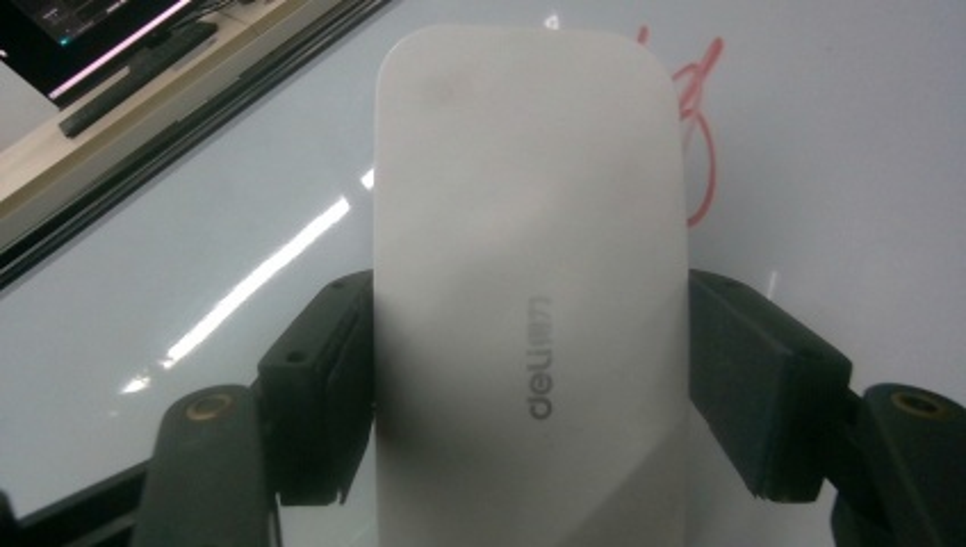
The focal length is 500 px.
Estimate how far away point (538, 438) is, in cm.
9.3
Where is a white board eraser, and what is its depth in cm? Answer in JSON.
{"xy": [531, 233], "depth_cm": 9.7}
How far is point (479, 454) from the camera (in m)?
0.09
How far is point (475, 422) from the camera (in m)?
0.09
